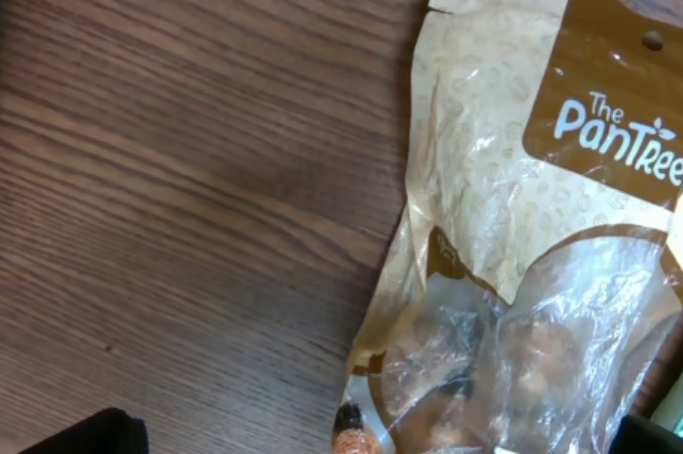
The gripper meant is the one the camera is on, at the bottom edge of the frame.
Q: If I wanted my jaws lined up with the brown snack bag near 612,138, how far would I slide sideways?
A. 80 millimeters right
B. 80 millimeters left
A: A
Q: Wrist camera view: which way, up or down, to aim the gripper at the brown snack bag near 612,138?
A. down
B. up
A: B
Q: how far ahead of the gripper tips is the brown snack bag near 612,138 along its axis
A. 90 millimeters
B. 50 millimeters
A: A
